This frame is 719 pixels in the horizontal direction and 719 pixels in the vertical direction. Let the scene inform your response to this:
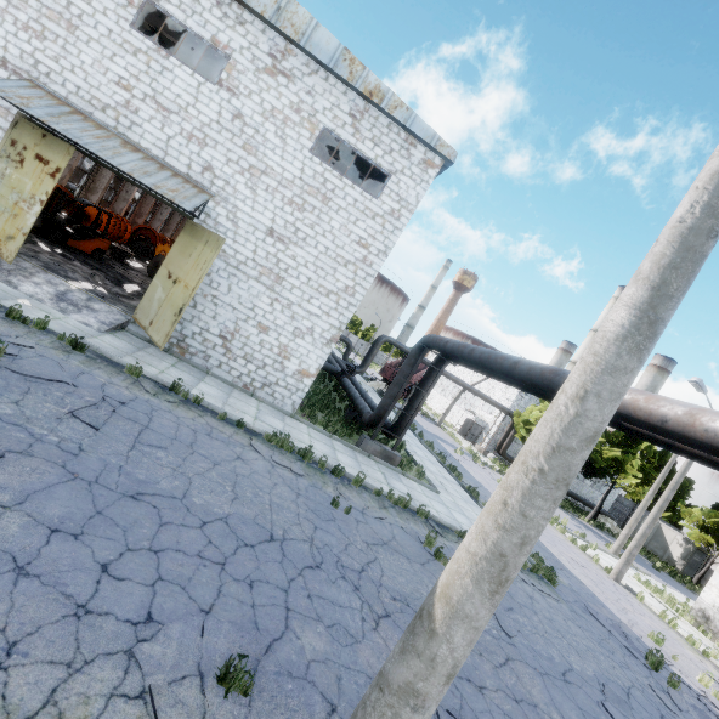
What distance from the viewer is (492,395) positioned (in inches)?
1789

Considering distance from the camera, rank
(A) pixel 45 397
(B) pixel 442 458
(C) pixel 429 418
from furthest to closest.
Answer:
(C) pixel 429 418 > (B) pixel 442 458 > (A) pixel 45 397

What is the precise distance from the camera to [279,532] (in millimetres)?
7145

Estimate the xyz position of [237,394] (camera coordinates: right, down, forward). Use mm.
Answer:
(-4170, 1157, 13261)

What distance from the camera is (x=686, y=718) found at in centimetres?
955

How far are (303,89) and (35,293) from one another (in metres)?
10.6

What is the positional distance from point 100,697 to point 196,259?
10834 mm

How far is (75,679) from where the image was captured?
3.40m

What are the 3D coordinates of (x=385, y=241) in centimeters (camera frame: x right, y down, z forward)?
(96, -442, 1432)

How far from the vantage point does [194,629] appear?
4404 millimetres

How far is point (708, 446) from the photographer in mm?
4975

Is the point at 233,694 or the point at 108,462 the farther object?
the point at 108,462

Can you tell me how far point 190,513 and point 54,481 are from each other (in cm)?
190

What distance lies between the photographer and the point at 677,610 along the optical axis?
2045 cm

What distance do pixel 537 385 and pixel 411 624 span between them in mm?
6378

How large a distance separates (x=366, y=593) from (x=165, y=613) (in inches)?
142

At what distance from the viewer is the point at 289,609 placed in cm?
556

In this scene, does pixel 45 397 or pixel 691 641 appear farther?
pixel 691 641

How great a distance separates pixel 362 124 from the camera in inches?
532

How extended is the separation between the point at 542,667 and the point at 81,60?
2003cm

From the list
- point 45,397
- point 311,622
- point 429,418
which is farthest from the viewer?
point 429,418

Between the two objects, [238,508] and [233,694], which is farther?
[238,508]

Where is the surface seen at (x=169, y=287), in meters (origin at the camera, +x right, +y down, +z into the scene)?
(-6.08, -2.33, 12.33)
